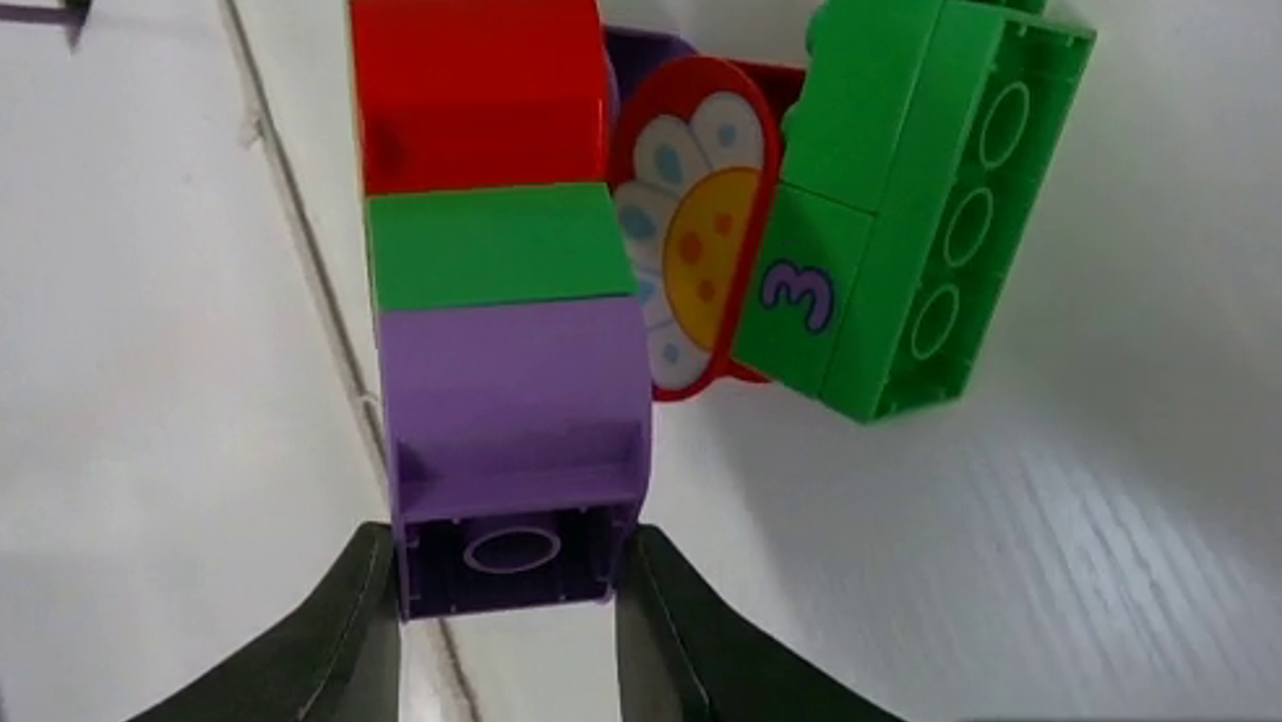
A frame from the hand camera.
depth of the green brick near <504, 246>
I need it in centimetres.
It's about 13.1 cm away.
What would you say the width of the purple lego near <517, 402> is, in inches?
About 1.3 in.
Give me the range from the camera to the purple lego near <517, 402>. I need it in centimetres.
It's 12.3 cm away.
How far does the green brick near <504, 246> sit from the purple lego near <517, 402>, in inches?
Straight line: 0.8 in.
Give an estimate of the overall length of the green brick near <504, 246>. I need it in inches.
Maybe 1.3 in.
